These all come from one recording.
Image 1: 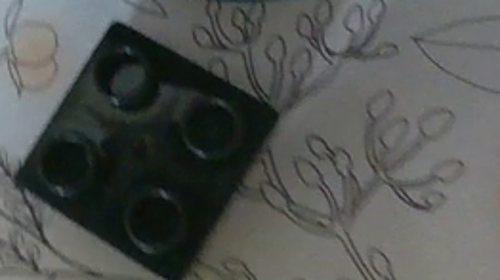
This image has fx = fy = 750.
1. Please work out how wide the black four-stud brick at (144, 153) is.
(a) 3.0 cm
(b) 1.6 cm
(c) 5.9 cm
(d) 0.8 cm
(a)
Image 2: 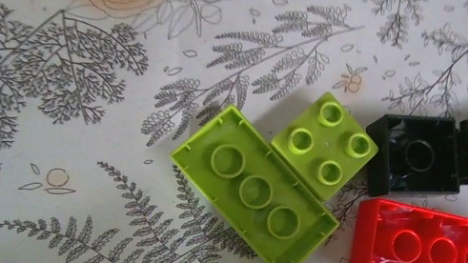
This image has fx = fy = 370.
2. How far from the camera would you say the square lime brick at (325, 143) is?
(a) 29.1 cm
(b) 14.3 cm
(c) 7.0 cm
(b)
